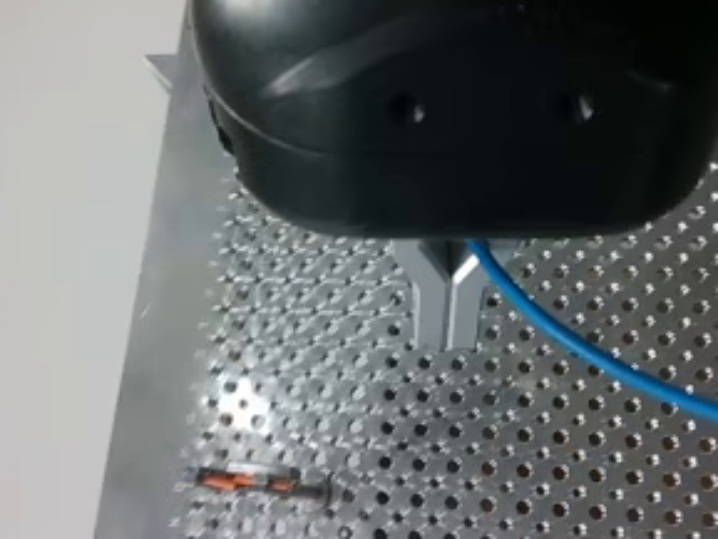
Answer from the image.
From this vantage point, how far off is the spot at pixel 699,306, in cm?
About 44.4 cm from the camera.
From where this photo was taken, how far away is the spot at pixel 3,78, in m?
The camera is 0.575 m from the spot at pixel 3,78.
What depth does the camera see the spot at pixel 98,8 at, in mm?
Roughly 591 mm from the viewpoint.
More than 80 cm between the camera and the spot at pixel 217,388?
No.
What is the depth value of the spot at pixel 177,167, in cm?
The camera is 52.6 cm from the spot at pixel 177,167.
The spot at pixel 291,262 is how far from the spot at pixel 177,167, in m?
My estimate is 0.110 m.
